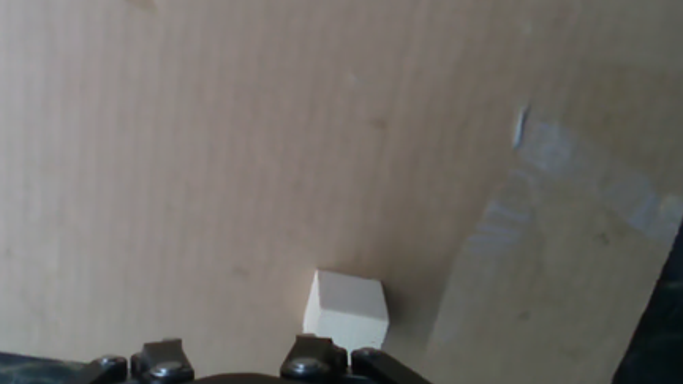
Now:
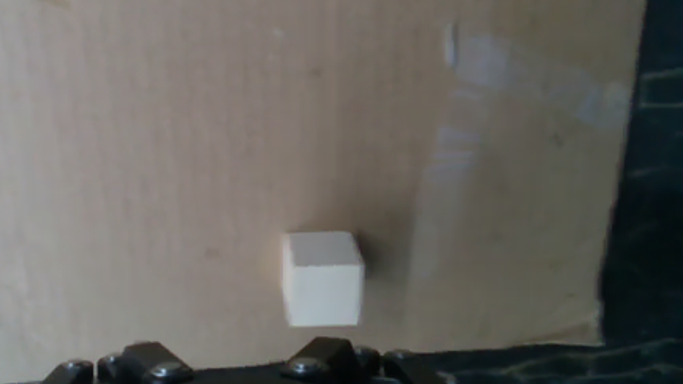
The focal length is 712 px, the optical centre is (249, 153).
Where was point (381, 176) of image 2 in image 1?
[422, 235]
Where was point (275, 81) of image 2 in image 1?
[339, 123]
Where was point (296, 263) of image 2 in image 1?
[321, 300]
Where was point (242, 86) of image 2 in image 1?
[306, 121]
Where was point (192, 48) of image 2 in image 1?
[265, 75]
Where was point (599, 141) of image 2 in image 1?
[645, 247]
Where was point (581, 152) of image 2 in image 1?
[623, 254]
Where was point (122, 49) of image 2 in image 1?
[198, 63]
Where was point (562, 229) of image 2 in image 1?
[587, 323]
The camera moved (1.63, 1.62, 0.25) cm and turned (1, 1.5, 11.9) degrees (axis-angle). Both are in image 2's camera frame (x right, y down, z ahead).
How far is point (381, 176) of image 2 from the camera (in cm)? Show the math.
In image 1: (422, 235)
Lens distortion: small
With the camera's turn undone = (422, 235) rotated by (-1, -1.5, -11.9) degrees = (417, 212)
Disparity in x = 417 - 381 = 36 px
Pixels from centre = 417 - 249 = 168 px
Depth = (focal length * move right - pixels from centre * move ahead) / disparity = (712 * 1.63 - 168 * 0.25) / 36 = (1160.56 - 42) / 36 = 1118.56 / 36 = 31.1 cm
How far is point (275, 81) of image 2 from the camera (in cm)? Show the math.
In image 1: (339, 123)
Lens distortion: small
With the camera's turn undone = (339, 123) rotated by (-1, -1.5, -11.9) degrees = (313, 120)
Disparity in y = 120 - 81 = 39 px
Pixels from centre = 120 - 153 = -33 px
Depth = (focal length * move down - pixels from centre * move ahead) / disparity = (712 * 1.62 - (-33) * 0.25) / 39 = (1153.44 - (-8.25)) / 39 = 1161.69 / 39 = 29.8 cm
